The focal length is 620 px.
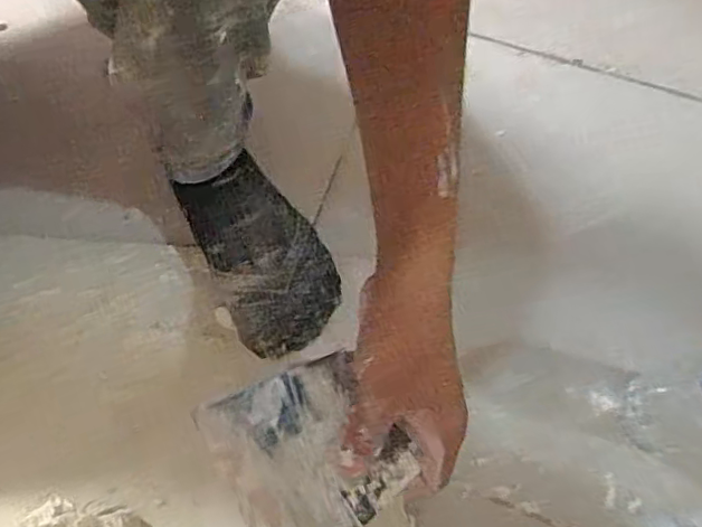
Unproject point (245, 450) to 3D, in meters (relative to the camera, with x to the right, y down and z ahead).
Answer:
(-0.062, 0.108, 0.357)

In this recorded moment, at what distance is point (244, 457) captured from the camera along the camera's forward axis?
0.36 m

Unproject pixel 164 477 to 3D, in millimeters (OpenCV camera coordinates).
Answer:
(-135, 154, 438)

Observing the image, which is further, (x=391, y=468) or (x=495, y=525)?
(x=495, y=525)

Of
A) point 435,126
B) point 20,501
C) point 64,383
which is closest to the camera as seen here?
point 435,126

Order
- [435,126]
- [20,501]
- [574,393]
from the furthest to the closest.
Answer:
[574,393] > [20,501] > [435,126]

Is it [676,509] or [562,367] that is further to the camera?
[562,367]

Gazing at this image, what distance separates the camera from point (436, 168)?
33.4 centimetres

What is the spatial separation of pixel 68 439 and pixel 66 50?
336 mm

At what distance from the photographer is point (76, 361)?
18.48 inches

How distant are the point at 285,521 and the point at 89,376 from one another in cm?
21.3

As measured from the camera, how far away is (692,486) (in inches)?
18.51

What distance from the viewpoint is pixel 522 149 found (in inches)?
24.43

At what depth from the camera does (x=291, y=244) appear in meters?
0.49

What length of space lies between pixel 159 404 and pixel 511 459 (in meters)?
0.27

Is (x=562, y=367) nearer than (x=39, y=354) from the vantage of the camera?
No

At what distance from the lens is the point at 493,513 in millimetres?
466

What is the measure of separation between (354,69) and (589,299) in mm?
310

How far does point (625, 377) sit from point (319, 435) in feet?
0.90

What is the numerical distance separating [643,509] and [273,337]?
0.29m

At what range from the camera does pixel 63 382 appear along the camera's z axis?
0.46 metres

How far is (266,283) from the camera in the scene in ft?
1.56

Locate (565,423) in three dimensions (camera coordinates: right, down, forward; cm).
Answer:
(15.7, 12.0, 49.5)
